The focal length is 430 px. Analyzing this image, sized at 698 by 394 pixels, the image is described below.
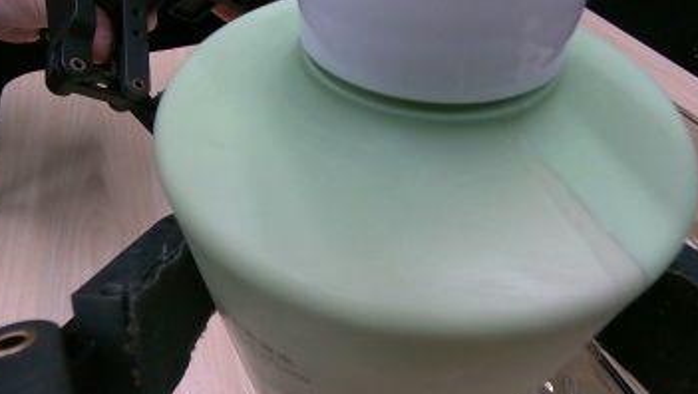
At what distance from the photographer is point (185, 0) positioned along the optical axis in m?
0.226

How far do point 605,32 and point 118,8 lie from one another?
1.570 feet

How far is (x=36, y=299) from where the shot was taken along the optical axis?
0.242 m

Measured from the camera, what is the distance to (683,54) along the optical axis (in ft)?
4.189

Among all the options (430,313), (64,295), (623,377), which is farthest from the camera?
(64,295)

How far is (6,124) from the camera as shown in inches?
13.72

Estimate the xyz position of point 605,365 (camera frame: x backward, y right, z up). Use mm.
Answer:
(-216, 131, -86)

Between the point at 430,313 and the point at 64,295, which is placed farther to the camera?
the point at 64,295

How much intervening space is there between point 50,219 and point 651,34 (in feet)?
4.958

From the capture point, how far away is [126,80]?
17.7cm

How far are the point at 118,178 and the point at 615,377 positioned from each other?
1.077 feet

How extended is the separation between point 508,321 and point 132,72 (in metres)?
0.182

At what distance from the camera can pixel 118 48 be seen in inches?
7.26

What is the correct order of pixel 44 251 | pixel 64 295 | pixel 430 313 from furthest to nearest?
pixel 44 251, pixel 64 295, pixel 430 313

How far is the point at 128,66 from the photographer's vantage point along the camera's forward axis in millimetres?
179

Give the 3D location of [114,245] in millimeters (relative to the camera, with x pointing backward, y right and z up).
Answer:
(-267, -144, -30)

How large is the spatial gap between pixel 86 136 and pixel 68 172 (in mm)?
39

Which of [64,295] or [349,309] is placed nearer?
[349,309]

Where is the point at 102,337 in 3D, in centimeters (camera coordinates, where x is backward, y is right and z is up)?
(-6.5, -3.7, -2.1)

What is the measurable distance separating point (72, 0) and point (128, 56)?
0.026 meters

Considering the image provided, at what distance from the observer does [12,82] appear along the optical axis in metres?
0.388

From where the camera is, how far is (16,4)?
0.670 ft
